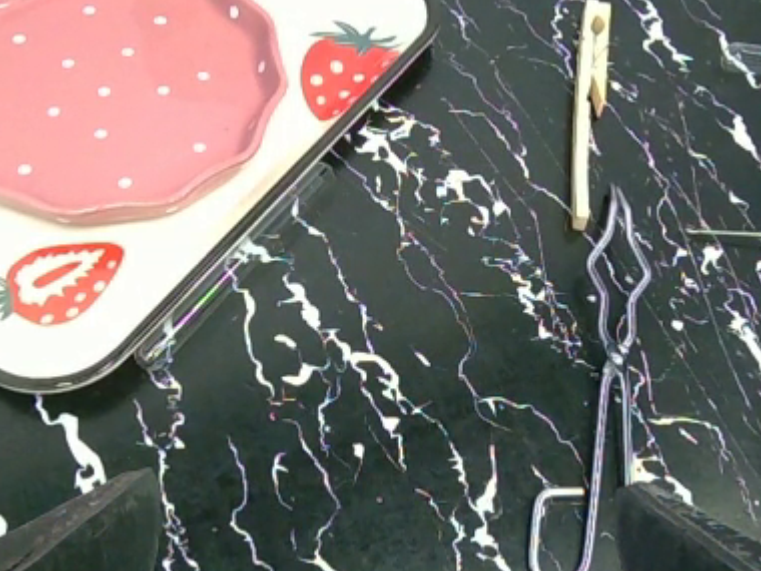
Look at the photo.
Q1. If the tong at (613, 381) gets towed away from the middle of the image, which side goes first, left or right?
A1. Right

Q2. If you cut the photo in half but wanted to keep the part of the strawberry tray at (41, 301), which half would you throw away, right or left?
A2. Right

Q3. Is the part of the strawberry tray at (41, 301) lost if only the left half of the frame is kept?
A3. No

